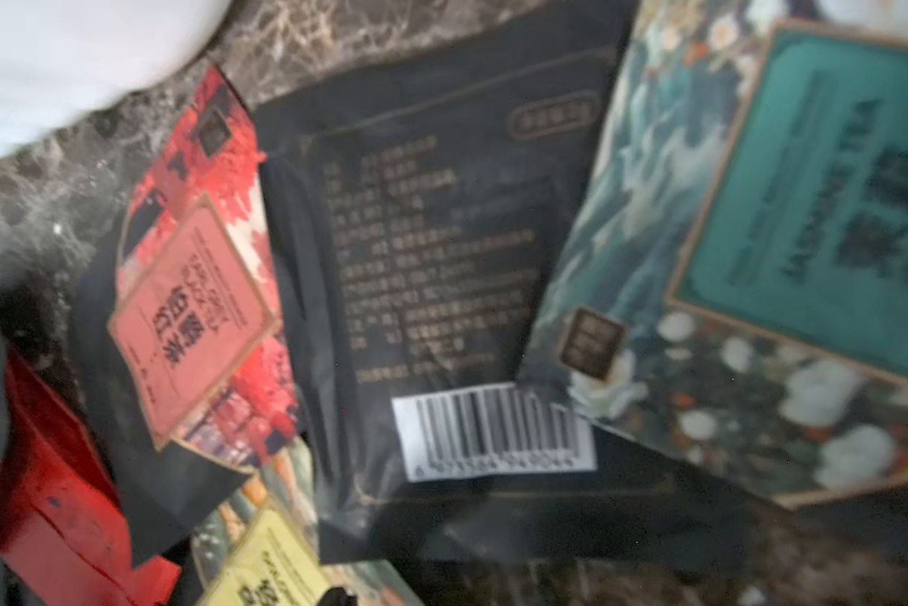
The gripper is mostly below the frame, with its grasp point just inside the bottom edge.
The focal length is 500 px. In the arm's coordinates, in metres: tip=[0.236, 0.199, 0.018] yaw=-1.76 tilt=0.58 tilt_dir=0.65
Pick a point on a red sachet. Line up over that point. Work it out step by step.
Red sachet: at (58, 532)
Going straight down, the gripper lands at: (454, 576)
Gap right in the image ≈ -0.118 m
Gap up in the image ≈ -0.011 m, after correcting for the viewing angle (in raw pixels, the point is above the landing spot)
Image right, in the arm's axes = (cos(yaw), sin(yaw)) = (cos(-1.76), sin(-1.76)) = (-0.188, -0.982)
Image up, in the arm's axes = (-sin(yaw), cos(yaw)) = (0.982, -0.188)
Move = gap right × image right + gap up × image up = -0.118 × (-0.188, -0.982) + (-0.011) × (0.982, -0.188) = (0.011, 0.118) m
Goal = tip + move = (0.236, 0.199) + (0.011, 0.118) = (0.247, 0.317) m
Distance to move = √(0.011² + 0.118²) = 0.119 m
Lined up before the move (within 0.02 m)? 0.119 ≥ 0.02, so no
